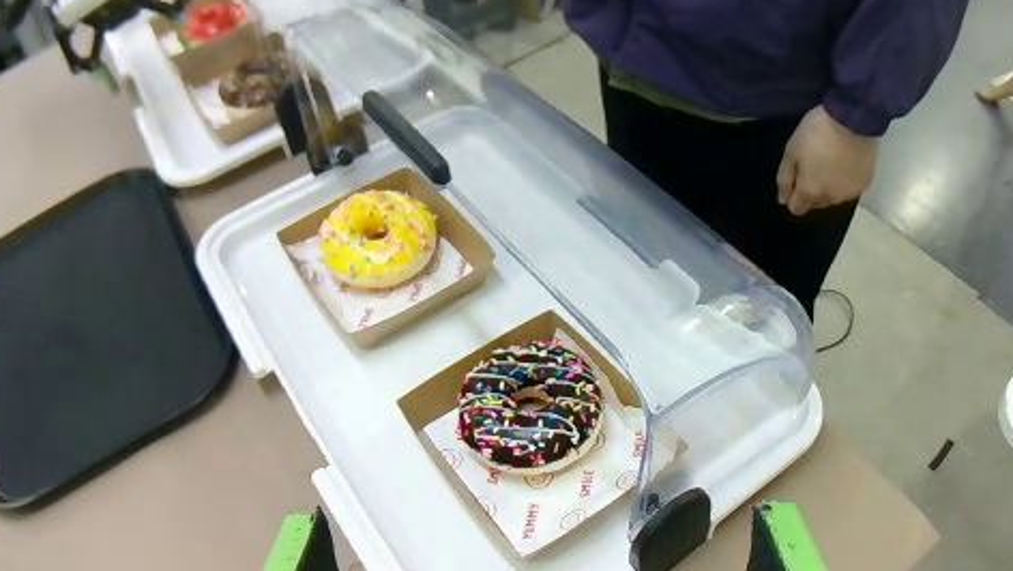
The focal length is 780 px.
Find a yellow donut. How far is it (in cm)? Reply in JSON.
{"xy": [378, 237], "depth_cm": 61.2}
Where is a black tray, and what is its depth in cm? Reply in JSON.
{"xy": [91, 338], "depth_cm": 57.3}
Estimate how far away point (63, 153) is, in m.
0.750
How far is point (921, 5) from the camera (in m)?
0.520
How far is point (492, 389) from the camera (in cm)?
49.2
